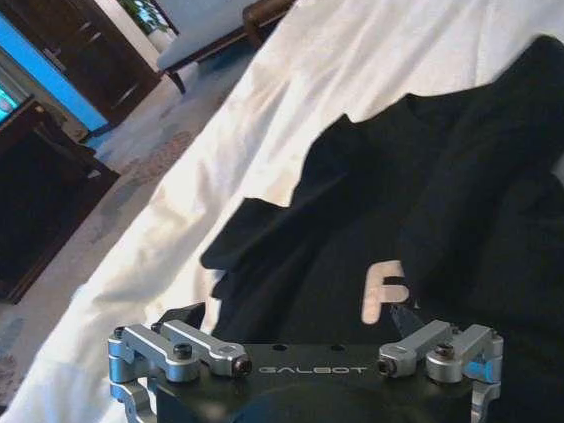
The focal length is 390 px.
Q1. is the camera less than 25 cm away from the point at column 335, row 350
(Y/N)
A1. Y

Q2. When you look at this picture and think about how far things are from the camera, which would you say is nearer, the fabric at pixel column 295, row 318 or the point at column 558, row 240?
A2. the point at column 558, row 240

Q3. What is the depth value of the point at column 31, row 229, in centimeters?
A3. 303.0 cm

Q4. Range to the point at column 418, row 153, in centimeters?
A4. 35.1 cm

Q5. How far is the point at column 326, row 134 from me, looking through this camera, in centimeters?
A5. 34.8 cm

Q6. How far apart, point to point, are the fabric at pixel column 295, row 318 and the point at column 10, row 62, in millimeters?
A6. 4807 mm

